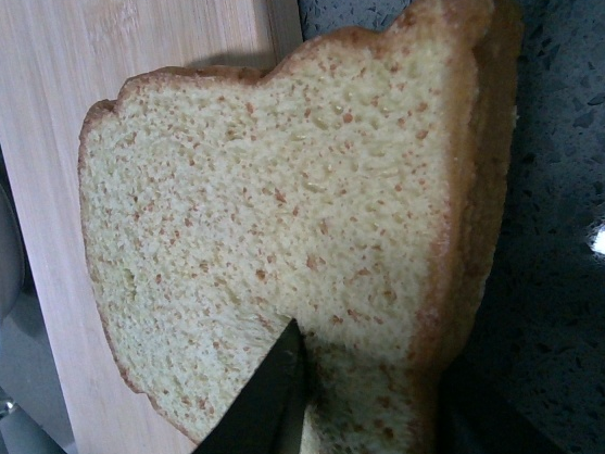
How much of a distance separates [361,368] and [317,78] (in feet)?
0.180

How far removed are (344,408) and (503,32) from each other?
0.240 ft

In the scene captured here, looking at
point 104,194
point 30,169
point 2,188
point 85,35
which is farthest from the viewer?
point 2,188

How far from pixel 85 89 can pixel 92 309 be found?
0.106 metres

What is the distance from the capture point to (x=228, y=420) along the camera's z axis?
2.64 inches

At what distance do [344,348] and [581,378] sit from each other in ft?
0.166

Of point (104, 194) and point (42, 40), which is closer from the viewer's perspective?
point (104, 194)

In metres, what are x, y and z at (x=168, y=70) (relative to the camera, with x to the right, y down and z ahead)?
(-0.034, -0.040, 0.110)

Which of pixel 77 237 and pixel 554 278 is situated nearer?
pixel 554 278

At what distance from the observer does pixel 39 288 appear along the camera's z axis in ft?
0.856

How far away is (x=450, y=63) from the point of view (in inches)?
2.44

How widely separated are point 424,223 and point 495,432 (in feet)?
0.111

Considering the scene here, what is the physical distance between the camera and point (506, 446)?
0.062m

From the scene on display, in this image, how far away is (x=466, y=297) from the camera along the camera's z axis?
0.241 feet

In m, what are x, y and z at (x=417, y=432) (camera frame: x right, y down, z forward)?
(0.021, 0.038, 0.078)

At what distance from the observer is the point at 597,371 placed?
0.281 feet

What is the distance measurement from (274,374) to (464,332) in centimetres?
3.5

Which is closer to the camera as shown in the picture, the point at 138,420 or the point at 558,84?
the point at 558,84

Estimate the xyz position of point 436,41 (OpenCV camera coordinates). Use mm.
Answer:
(19, -27, 63)

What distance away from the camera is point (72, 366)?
0.827 ft

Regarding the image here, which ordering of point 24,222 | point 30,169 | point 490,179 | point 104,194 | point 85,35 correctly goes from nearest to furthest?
point 490,179 → point 104,194 → point 85,35 → point 30,169 → point 24,222

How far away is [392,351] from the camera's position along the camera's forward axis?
0.077 metres

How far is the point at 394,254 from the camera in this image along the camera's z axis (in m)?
0.074
